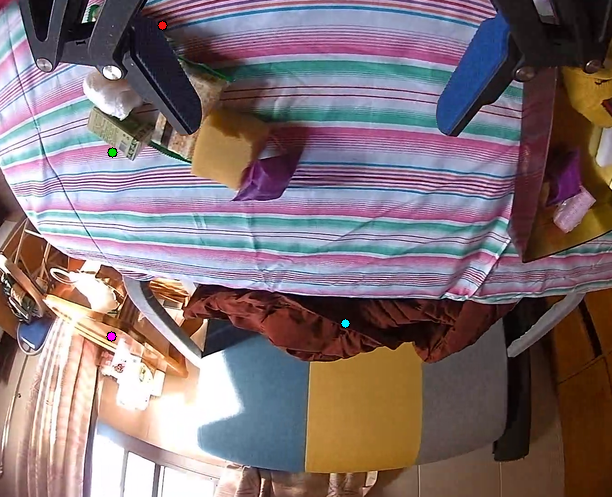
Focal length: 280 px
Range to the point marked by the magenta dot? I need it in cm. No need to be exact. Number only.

83

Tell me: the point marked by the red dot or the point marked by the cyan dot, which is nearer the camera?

point marked by the red dot

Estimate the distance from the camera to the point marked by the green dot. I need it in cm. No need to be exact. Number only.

27

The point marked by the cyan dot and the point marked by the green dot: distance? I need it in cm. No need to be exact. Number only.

47

